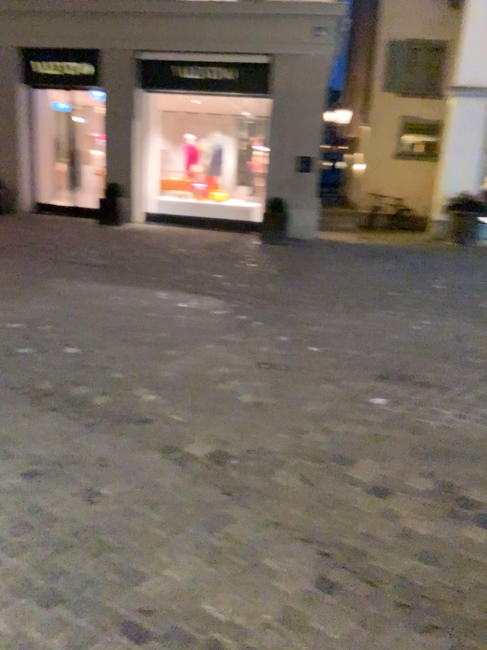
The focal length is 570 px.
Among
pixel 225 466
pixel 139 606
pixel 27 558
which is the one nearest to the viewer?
pixel 139 606

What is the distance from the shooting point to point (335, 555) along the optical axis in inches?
80.8

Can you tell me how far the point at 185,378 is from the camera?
11.7 ft

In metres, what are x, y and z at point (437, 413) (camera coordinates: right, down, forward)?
(1.11, 0.51, 3.29)

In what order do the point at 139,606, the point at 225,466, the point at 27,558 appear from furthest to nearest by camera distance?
the point at 225,466 → the point at 27,558 → the point at 139,606

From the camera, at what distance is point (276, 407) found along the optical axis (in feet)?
10.6

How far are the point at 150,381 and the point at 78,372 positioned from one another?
47 centimetres

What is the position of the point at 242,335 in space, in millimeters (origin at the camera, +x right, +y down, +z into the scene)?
(-11, 82, 4447)

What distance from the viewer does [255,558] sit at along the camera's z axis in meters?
2.01

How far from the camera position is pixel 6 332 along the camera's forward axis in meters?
4.18

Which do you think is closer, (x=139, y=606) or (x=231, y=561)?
(x=139, y=606)

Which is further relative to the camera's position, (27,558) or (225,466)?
(225,466)

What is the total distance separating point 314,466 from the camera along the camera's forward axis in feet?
8.65

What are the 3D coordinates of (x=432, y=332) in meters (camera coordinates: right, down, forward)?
(1.62, 0.07, 4.92)

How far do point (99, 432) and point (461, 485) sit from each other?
172cm

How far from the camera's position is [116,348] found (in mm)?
4008

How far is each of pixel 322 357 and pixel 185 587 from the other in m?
2.46

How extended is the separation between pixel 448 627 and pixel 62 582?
47.7 inches

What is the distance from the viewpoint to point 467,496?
8.15 feet

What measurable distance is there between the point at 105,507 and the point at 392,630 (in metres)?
1.12

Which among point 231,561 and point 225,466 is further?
point 225,466

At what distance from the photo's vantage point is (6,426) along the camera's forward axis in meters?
2.83

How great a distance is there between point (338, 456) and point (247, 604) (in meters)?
1.06
